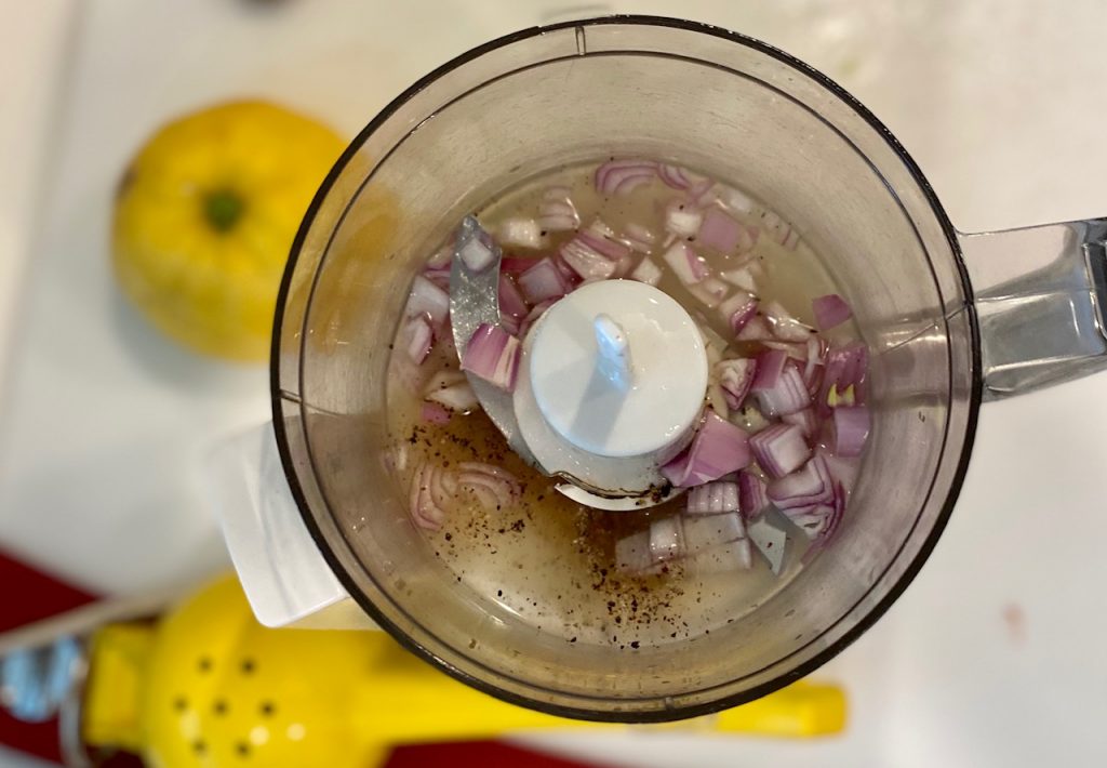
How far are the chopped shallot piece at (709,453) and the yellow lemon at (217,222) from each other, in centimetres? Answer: Roughly 14.2 centimetres.
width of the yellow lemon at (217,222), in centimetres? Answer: Roughly 6.3 centimetres.
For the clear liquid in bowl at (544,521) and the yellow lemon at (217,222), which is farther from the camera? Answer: The yellow lemon.
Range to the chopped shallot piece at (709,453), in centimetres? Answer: Roughly 30.5 centimetres.
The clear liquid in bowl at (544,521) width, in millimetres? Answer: Roughly 105 millimetres.
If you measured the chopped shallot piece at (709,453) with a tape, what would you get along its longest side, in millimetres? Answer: Roughly 19 millimetres.
